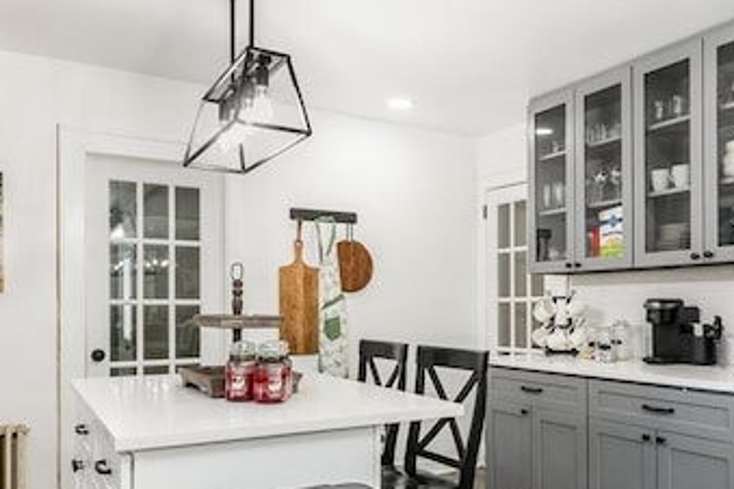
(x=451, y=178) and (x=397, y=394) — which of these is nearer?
(x=397, y=394)

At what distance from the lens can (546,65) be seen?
3.63 m

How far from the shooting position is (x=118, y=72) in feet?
12.9

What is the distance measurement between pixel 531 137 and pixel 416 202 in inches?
40.4

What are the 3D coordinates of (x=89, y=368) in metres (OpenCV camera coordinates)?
(-1.43, 0.66, 3.72)

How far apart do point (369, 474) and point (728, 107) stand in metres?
2.21

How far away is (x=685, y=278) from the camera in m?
3.43

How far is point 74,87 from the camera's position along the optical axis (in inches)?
150

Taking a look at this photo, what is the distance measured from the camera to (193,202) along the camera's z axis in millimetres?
4162

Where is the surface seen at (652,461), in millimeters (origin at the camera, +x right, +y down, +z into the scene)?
(1184, 898, 2702)

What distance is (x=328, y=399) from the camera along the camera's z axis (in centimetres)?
216

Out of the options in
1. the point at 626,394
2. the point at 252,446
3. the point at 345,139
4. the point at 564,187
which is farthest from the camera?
the point at 345,139

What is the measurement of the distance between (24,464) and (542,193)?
120 inches

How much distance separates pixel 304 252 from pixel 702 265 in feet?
7.57

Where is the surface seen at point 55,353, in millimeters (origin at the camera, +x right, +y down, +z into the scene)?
(-1532, 557, 3585)

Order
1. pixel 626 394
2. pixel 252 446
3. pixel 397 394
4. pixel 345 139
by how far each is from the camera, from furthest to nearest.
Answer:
pixel 345 139
pixel 626 394
pixel 397 394
pixel 252 446

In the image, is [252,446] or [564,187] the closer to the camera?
[252,446]

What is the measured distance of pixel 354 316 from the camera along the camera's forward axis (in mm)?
4517

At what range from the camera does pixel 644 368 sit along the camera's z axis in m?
3.04

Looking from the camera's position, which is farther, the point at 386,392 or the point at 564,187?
the point at 564,187

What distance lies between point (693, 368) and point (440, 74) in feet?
6.57

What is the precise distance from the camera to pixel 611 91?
3.57 metres

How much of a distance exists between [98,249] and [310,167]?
4.32 ft
